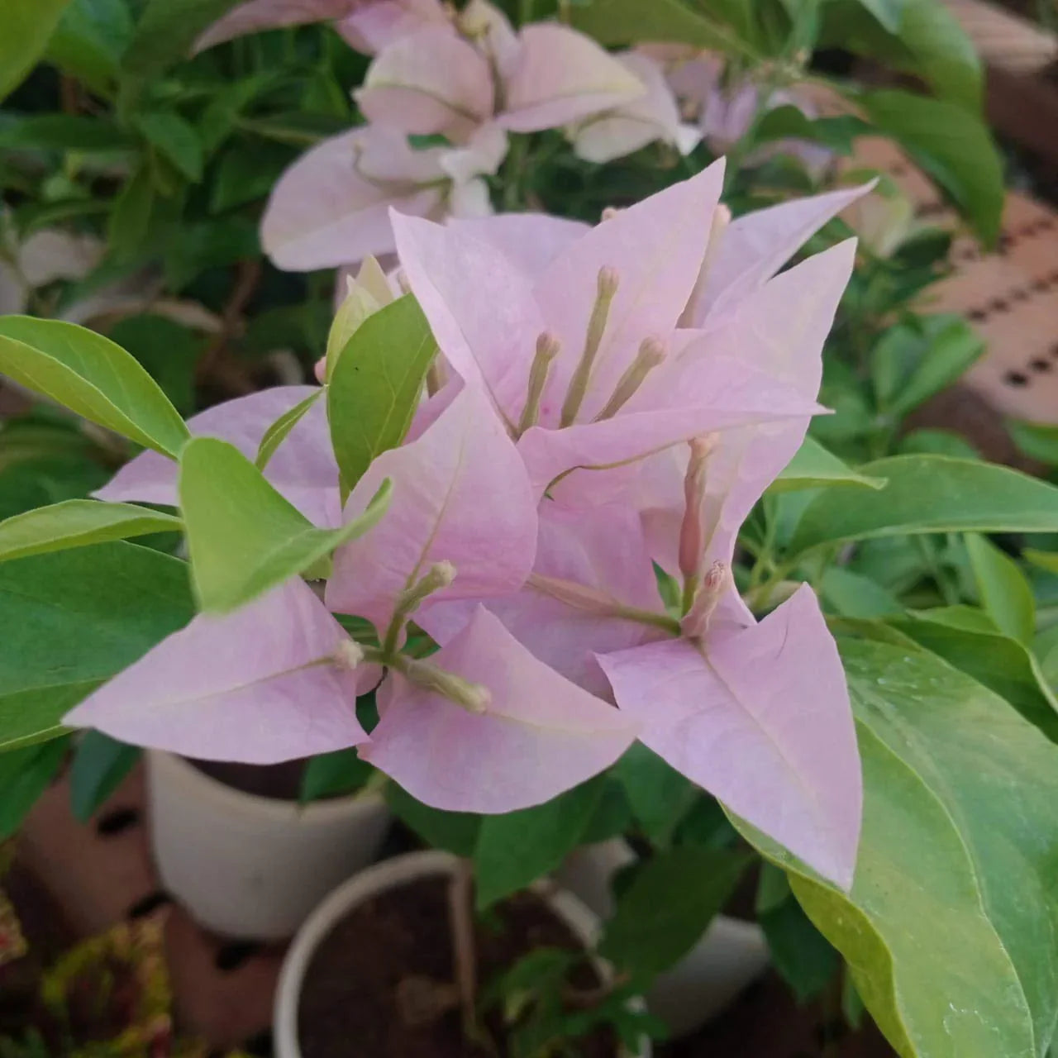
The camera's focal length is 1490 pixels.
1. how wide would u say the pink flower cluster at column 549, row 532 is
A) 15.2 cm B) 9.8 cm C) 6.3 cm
B
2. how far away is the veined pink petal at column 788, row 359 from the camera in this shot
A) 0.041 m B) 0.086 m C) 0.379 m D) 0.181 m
D
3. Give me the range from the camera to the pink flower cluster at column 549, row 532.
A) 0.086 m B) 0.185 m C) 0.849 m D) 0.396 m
B
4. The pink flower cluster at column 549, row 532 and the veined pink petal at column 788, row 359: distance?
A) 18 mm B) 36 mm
B
